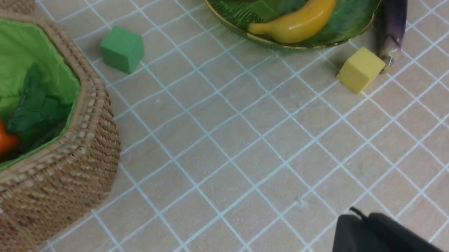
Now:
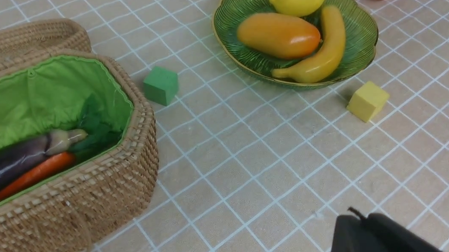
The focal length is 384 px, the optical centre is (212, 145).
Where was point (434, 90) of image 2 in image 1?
[433, 56]
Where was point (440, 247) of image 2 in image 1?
[433, 236]
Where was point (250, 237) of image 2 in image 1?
[225, 229]
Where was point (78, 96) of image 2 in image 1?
[18, 65]
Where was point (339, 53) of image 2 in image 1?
[331, 13]
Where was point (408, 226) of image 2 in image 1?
[399, 213]
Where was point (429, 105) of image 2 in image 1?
[426, 74]
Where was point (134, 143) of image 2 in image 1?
[81, 133]
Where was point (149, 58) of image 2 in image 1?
[109, 15]
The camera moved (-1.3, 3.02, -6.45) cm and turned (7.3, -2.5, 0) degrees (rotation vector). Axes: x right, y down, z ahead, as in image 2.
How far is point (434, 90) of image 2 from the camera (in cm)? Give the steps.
In image 1: (433, 56)
Lens distortion: small
With the camera's turn undone = (433, 56) rotated by (-7.3, 2.5, 0) degrees = (451, 105)
Parallax in x = 451 - 434 = 17 px
Pixels from centre = 451 - 212 = 239 px
Depth = (focal length * move right - pixels from centre * move ahead) / parallax = (384 * (-1.3) - 239 * (-6.45)) / 17 = (-499.2 - (-1541.55)) / 17 = 1042.35 / 17 = 61.3 cm
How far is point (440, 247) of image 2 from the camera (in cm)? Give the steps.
In image 1: (433, 236)
Lens distortion: small
With the camera's turn undone = (433, 236) rotated by (-7.3, 2.5, 0) degrees = (466, 293)
Parallax in y = 293 - 247 = 46 px
Pixels from centre = 293 - 145 = 148 px
Depth = (focal length * move down - pixels from centre * move ahead) / parallax = (384 * 3.02 - 148 * (-6.45)) / 46 = (1159.68 - (-954.6)) / 46 = 2114.28 / 46 = 46.0 cm
